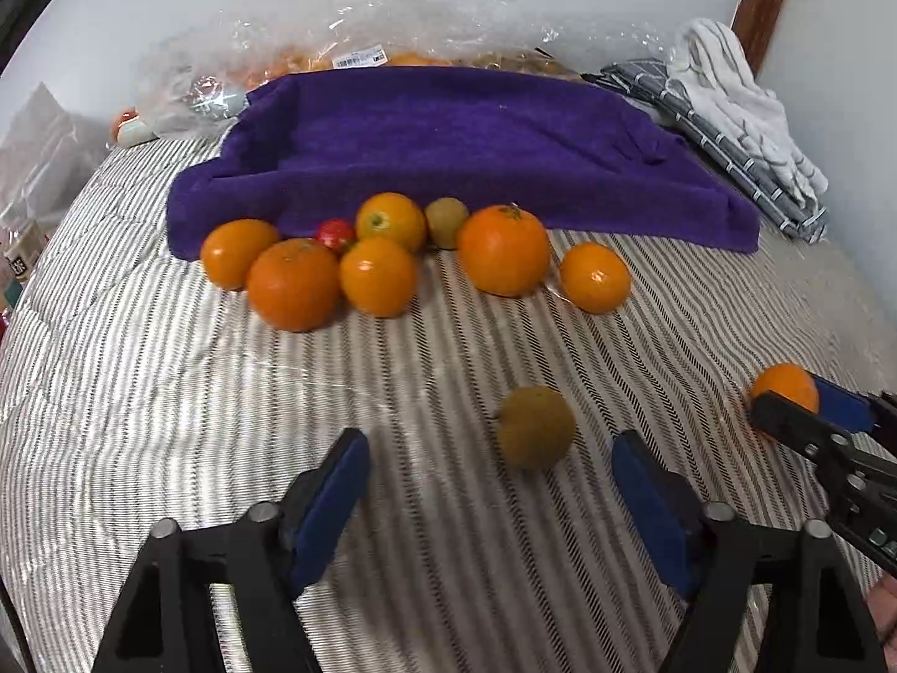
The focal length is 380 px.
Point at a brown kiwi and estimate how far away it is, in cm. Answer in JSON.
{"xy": [536, 428], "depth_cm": 11.9}
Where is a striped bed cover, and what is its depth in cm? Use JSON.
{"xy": [187, 400], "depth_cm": 11.8}
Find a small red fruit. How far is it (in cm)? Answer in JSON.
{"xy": [336, 232], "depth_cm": 15.9}
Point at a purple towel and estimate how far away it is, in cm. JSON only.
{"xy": [460, 145], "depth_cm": 25.3}
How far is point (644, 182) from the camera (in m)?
0.20
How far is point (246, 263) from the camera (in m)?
0.14
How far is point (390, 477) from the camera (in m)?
0.12
